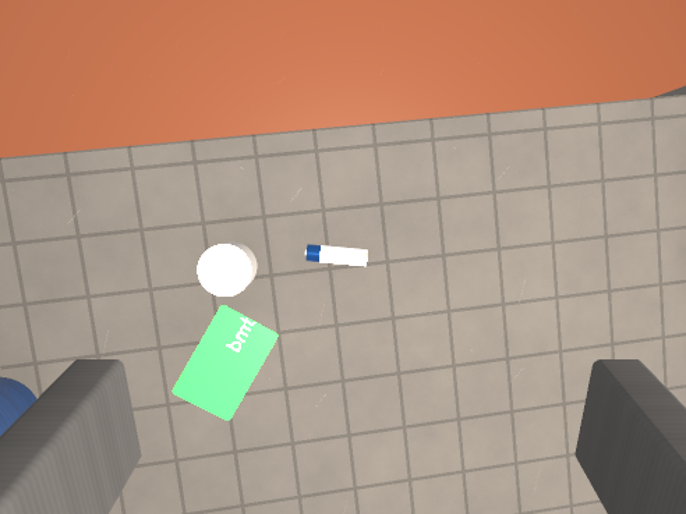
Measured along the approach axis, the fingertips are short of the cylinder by 26.0cm.
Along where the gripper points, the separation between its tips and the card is 26.9cm.
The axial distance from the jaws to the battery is 28.9cm.
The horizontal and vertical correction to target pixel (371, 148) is 1.0cm to the right and 1.1cm up.
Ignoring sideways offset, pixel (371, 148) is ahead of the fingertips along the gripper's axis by 32.9cm.
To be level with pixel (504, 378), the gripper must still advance 28.4cm.
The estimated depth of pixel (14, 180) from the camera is 39.0cm.
